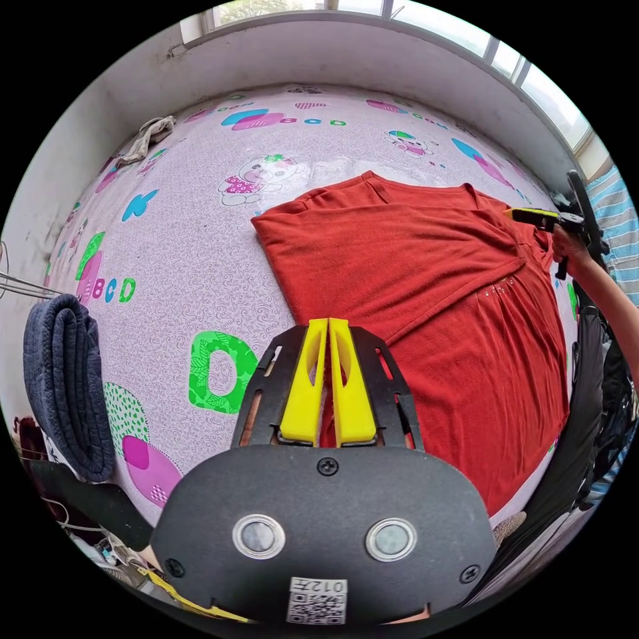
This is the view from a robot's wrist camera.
[request] Which one is closer to the lens, the spot at pixel (224, 224) or the spot at pixel (229, 432), in this image?
[reply] The spot at pixel (229, 432) is the nearer one.
[request] Distance of the spot at pixel (241, 418) from the lens? Give it in centimetres.
[reply] Close to 6.5 centimeters.
[request] Could you tell me how far apart the spot at pixel (224, 224) and the spot at pixel (262, 337) really are? Give it in centimetres.
[reply] About 16.2 centimeters apart.
[request] Depth to the spot at pixel (410, 342), please. Give it in centimetres.
[reply] It's about 18.5 centimeters away.
[request] the depth at the spot at pixel (302, 249)? Give it in centimetres.
[reply] 18.8 centimeters, roughly.
[request] Give me the depth of the spot at pixel (262, 337). Give it in centimetres.
[reply] I'd say 18.2 centimeters.
